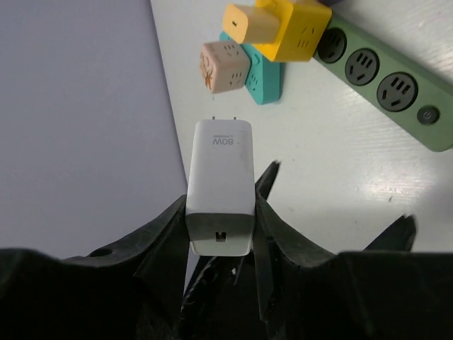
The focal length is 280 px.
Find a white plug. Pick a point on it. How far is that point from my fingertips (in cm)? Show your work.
Where the fingertips would meet: pixel (222, 203), depth: about 14.9 cm
White plug: pixel (221, 191), depth: about 12.4 cm
Ahead = object depth - fingertip depth = 12.4 - 14.9 = -2.5 cm
Right of the fingertips: about 0.0 cm
Down from the fingertips: about -0.8 cm
Total distance = sqrt(ahead^2 + right^2 + down^2) = sqrt((-2.5)^2 + 0.0^2 + (-0.8)^2) = 2.6 cm
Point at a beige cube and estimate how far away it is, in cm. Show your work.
Pixel: (224, 60)
Opposite edges: (220, 41), (230, 90)
Size in the image = sqrt((230 - 220)^2 + (90 - 41)^2) = 50 px
Physical size: about 7.1 cm
Depth = focal length * physical size / size in the image = 280 * 7.1 / 50 = 39.8 cm
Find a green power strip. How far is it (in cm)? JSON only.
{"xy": [413, 97], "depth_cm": 24.8}
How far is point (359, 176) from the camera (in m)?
0.341
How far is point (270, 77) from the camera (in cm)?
39.7
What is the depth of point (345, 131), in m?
0.344
